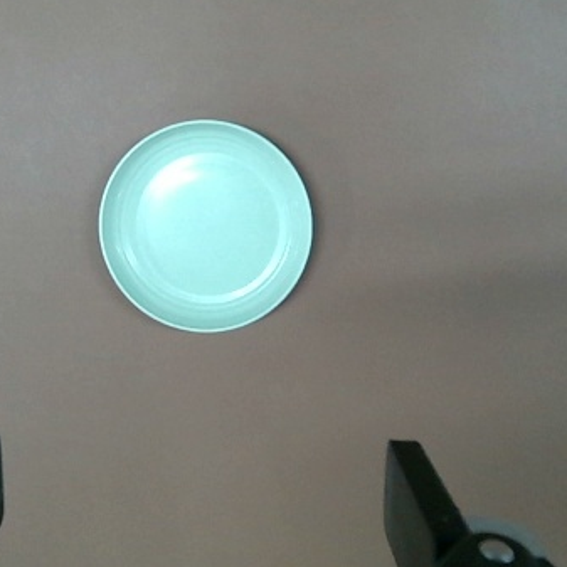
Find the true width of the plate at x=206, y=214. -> Around 19.9 cm
